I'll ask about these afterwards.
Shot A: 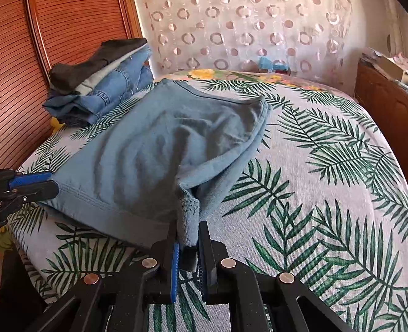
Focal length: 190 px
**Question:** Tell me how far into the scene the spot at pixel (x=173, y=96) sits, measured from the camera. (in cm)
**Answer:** 35.0 cm

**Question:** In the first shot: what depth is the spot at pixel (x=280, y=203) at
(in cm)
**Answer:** 17.7 cm

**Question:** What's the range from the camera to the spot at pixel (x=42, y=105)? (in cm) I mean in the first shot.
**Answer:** 35.6 cm

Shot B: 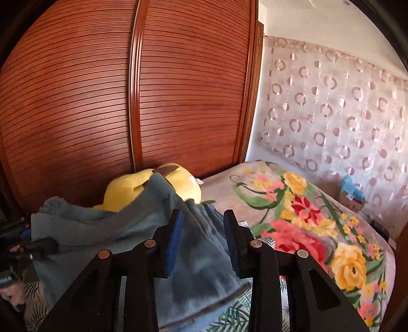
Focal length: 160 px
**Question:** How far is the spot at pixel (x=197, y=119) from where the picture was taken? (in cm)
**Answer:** 87.9 cm

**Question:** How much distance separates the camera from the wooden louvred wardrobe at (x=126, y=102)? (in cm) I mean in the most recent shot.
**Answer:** 58.5 cm

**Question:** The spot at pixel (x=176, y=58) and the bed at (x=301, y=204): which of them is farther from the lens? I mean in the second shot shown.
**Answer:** the bed at (x=301, y=204)

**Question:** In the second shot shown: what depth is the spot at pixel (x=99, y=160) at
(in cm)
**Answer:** 61.6 cm

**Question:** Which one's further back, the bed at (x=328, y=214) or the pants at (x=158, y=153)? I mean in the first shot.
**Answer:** the pants

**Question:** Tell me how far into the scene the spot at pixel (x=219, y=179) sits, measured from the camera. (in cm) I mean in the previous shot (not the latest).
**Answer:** 18.6 cm

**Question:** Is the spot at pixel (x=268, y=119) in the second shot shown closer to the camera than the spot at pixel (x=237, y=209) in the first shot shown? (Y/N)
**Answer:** N

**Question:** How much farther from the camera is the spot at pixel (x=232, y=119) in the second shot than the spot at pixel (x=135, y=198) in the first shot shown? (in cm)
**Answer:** 89.2 cm

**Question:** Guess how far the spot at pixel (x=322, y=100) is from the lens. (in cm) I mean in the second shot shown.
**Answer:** 124.1 cm

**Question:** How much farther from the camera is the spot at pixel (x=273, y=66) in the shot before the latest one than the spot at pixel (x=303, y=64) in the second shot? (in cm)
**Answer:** 59.8 cm

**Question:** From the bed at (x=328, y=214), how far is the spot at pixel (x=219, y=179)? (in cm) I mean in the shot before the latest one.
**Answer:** 11.2 cm

